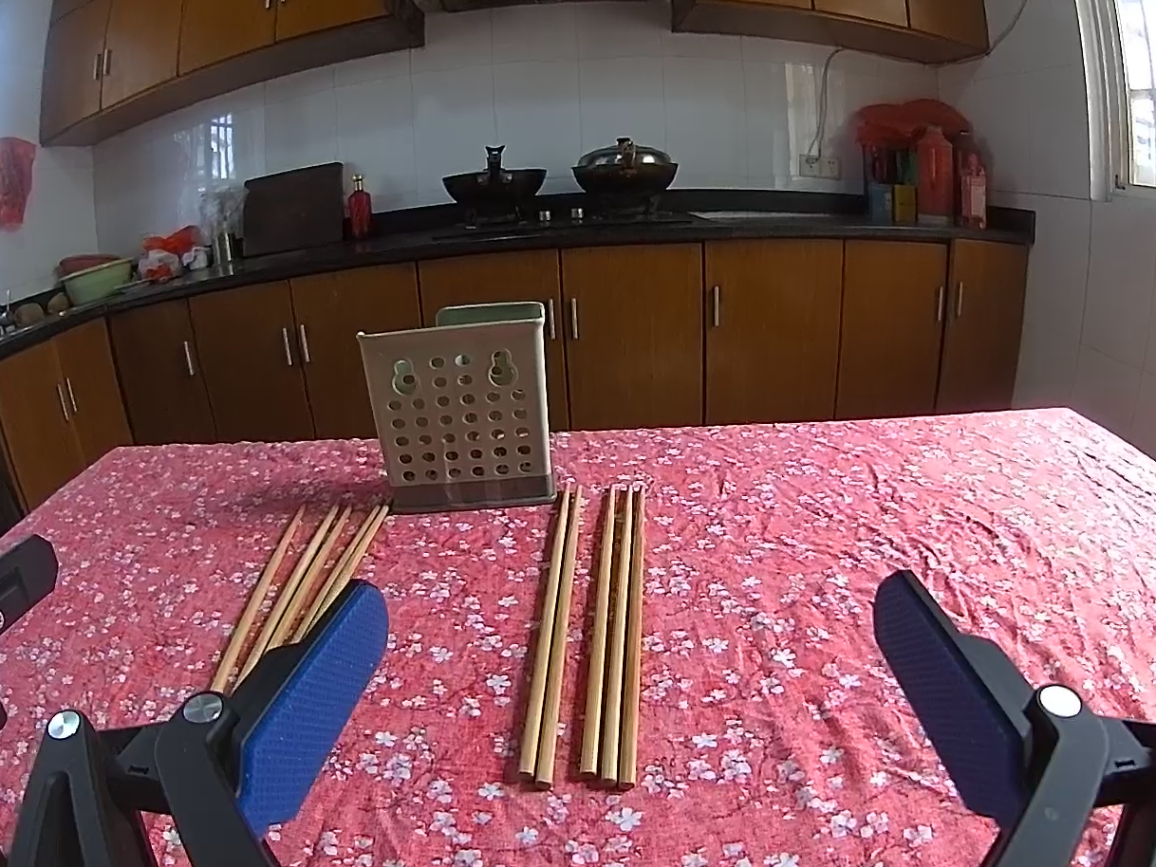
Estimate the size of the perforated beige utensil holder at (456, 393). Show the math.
Real span: about 15.7 cm
Edges: (449, 307), (463, 509)
Span in pixels = sqrt((463 - 449)^2 + (509 - 307)^2) = 202 px
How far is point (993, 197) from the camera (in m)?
1.767
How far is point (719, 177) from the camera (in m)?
1.989
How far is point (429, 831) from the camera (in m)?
0.183
